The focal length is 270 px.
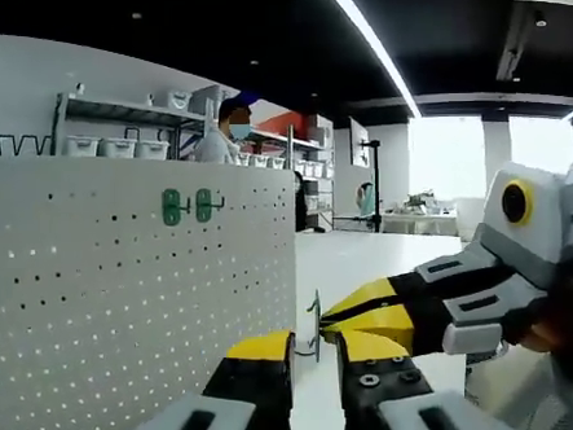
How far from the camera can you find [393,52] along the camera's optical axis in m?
3.13

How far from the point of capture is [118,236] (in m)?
0.26

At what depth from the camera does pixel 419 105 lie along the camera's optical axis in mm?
5036

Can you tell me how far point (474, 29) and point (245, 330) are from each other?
3.75 metres

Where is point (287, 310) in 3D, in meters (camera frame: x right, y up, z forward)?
(0.000, -0.193, 0.534)

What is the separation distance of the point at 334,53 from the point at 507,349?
372.1cm

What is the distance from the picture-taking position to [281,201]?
50.3cm

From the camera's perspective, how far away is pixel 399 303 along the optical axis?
0.14 m

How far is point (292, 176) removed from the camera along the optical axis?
1.734ft

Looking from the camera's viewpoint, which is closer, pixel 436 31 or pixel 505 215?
pixel 505 215

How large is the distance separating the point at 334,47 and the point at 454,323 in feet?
12.21

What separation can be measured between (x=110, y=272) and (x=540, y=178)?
14.80 inches

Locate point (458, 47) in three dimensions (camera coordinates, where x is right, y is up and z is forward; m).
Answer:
(2.294, 2.279, 2.660)

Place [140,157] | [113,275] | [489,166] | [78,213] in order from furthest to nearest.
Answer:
[489,166]
[140,157]
[113,275]
[78,213]

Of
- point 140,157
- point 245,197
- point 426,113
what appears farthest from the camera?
point 426,113

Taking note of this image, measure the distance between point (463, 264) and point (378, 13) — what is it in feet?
10.54

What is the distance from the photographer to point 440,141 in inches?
199.97

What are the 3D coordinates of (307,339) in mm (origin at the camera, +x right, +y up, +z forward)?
(42, -282, 573)

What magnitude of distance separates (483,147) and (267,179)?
6.00m

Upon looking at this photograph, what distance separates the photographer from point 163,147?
2.29 metres

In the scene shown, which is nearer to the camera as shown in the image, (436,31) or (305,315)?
(305,315)

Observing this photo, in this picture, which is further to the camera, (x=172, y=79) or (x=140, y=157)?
(x=172, y=79)

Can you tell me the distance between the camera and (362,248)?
4.999 feet
